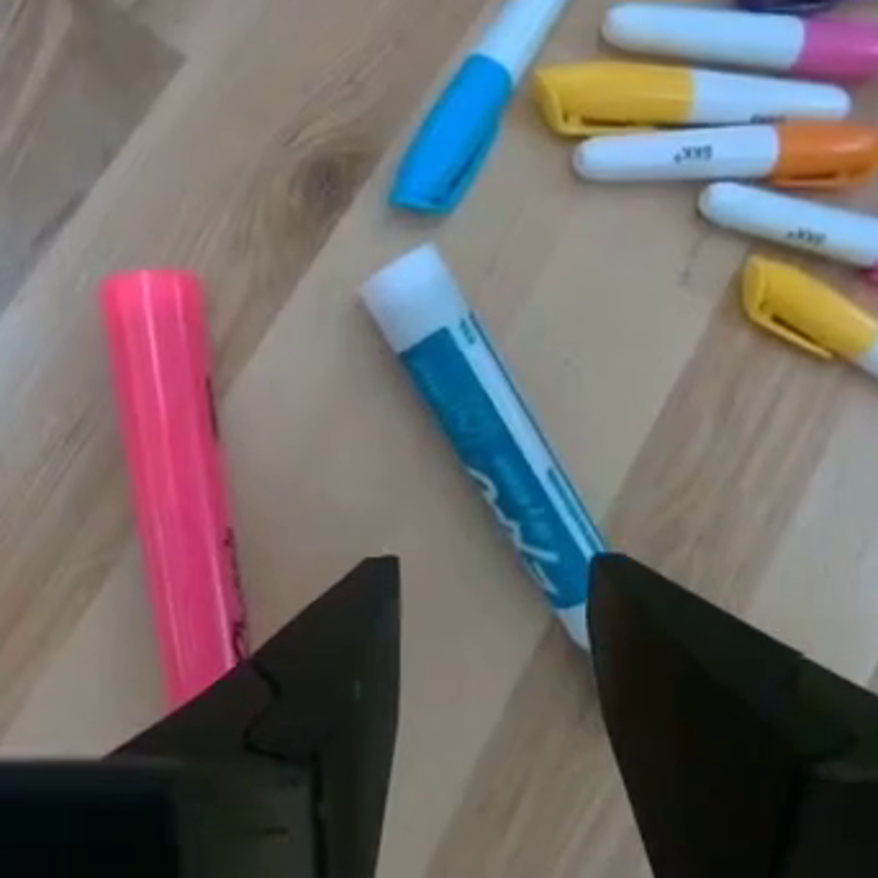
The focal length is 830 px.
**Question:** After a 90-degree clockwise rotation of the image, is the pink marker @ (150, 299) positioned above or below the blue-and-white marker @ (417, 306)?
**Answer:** above

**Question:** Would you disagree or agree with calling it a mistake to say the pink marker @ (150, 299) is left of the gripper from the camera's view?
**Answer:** disagree

